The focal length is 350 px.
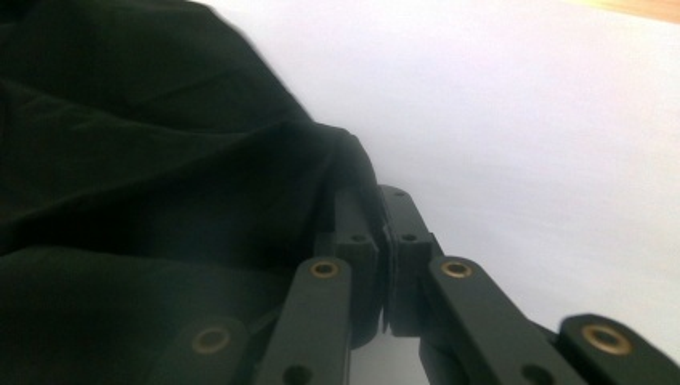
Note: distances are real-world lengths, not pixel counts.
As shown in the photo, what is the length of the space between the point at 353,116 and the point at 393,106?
0.078 ft

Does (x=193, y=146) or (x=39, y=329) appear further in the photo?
(x=193, y=146)

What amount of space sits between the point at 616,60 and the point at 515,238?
0.522 feet

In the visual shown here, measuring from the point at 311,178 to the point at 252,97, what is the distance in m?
0.073

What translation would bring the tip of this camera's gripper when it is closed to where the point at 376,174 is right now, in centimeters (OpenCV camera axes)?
(0.9, -1.5, 5.4)

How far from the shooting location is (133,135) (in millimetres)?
171

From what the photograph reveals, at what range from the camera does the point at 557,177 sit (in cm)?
16.5

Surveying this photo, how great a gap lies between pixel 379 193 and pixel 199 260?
63mm

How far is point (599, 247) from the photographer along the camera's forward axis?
0.143 m

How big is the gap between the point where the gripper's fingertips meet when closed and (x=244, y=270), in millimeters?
44

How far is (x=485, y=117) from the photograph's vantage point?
0.617 ft

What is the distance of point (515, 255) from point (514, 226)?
1.4 cm

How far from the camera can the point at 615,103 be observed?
0.637 ft

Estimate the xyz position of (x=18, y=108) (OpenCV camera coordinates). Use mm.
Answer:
(-172, -45, 186)

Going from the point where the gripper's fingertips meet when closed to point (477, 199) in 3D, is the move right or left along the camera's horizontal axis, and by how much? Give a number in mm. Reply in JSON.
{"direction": "right", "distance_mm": 54}

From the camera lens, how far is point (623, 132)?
0.594 feet

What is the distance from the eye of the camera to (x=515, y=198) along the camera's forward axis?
15.8cm

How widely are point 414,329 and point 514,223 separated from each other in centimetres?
9.5

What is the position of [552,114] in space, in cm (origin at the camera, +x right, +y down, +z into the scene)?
(11.6, -4.2, 18.9)

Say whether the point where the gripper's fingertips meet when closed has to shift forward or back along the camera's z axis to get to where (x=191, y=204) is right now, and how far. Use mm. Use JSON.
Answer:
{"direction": "forward", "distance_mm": 26}

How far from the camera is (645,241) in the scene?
14.4 centimetres

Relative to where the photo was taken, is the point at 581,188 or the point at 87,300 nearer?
the point at 87,300

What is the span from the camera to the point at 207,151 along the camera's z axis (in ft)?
0.519

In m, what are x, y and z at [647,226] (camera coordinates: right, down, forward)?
(0.132, 0.015, 0.148)

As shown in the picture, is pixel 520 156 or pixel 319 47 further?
pixel 319 47

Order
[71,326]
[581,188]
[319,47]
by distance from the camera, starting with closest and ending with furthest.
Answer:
[71,326] < [581,188] < [319,47]

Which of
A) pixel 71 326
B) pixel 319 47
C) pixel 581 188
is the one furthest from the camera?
pixel 319 47
